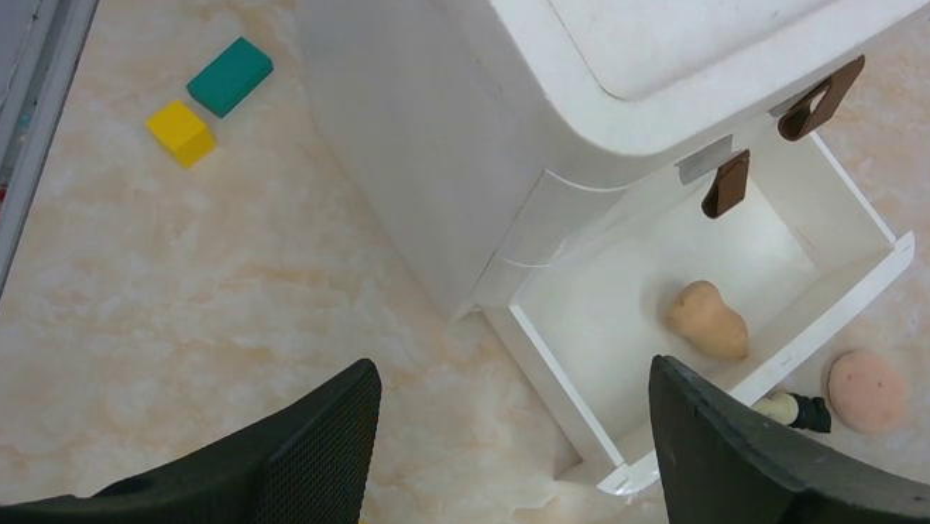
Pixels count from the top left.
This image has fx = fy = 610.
Q1. What about the drawer at (x=800, y=256), within 90 centimeters of the jaw tips? True or false?
A1. true

